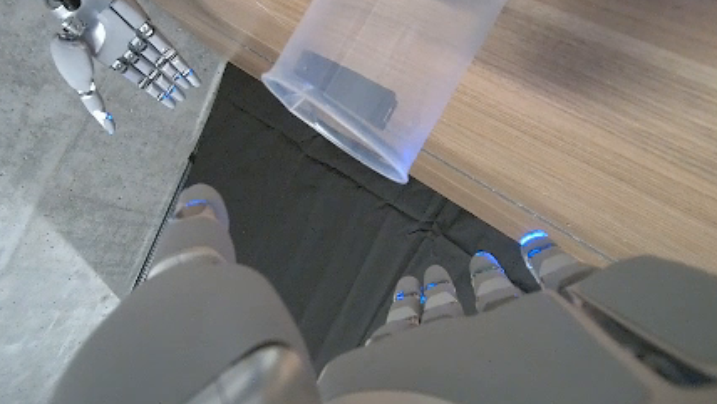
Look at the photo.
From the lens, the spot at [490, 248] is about 32 inches away.
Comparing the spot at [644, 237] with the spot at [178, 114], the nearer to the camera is the spot at [644, 237].
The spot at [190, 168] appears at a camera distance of 46 inches.
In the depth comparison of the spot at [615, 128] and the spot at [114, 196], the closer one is the spot at [615, 128].
